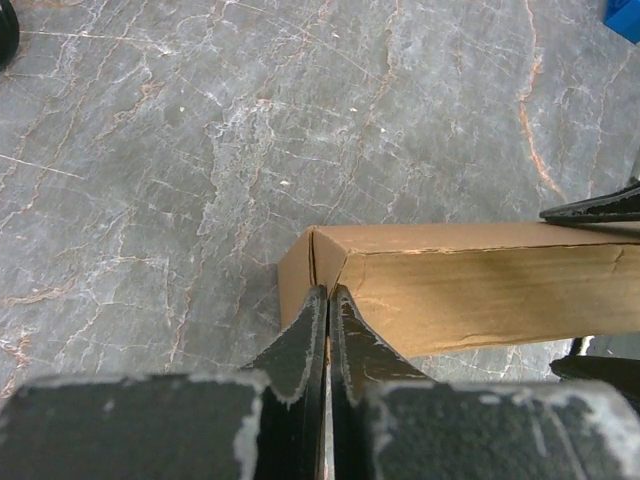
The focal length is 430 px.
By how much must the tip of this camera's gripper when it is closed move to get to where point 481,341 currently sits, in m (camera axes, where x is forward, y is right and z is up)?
(0.011, 0.058, -0.019)

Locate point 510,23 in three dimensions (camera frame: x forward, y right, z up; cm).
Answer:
(35.4, 15.9, 18.1)

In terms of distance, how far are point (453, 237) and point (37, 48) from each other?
0.811 ft

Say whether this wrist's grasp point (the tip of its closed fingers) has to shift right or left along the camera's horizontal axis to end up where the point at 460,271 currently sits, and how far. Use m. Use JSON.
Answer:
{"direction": "right", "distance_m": 0.049}

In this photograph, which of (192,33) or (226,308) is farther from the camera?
(192,33)

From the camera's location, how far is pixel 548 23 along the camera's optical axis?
366 millimetres

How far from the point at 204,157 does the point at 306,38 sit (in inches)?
4.46

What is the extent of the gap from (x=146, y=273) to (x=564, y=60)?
37.0 cm

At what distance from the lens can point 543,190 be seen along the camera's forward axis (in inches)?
12.57

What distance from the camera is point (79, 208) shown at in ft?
0.755

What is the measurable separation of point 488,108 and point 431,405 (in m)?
0.335

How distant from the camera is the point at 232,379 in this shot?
0.034m

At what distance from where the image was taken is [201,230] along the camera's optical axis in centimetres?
24.4

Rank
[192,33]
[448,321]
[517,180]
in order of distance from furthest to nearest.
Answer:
[517,180] > [192,33] > [448,321]

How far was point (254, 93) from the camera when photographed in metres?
0.274

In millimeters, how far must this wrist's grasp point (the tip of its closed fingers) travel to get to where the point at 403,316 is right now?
30

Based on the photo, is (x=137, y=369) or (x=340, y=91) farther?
(x=340, y=91)

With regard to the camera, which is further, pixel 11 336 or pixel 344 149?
pixel 344 149

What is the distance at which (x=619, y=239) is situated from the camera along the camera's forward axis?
6.23 inches

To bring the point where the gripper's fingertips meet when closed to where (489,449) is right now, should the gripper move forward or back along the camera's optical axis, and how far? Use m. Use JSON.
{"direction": "back", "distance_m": 0.119}

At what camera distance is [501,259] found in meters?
0.161

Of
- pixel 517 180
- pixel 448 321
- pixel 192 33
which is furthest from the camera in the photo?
pixel 517 180

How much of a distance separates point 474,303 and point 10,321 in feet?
0.696

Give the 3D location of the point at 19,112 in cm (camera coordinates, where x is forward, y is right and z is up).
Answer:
(23.3, -15.9, 6.8)

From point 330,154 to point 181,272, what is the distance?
4.59 inches

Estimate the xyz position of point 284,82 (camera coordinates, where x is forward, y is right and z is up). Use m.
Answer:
(0.281, -0.023, 0.102)

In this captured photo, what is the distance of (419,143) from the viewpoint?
0.980ft
